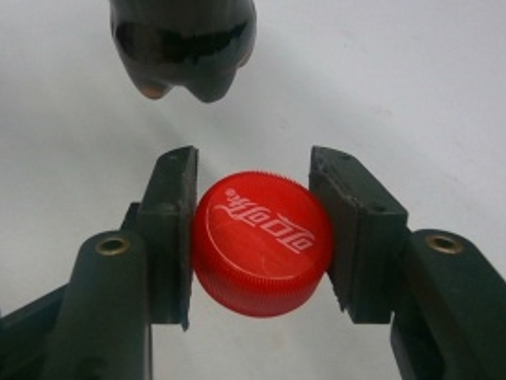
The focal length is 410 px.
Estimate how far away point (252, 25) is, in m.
0.160
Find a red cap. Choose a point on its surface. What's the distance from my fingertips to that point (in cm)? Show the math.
Where the fingertips would meet: pixel (248, 179), depth ~ 11.2 cm
Red cap: pixel (261, 243), depth ~ 8.1 cm
Forward = object depth - fingertip depth = 8.1 - 11.2 = -3.1 cm
Right of the fingertips ~ 0.0 cm
Down from the fingertips ~ 1.1 cm
Straight-line distance = sqrt(forward**2 + right**2 + down**2) = sqrt((-3.1)**2 + 0.0**2 + 1.1**2) = 3.3 cm
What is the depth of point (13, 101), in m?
0.275
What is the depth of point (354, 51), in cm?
28.9
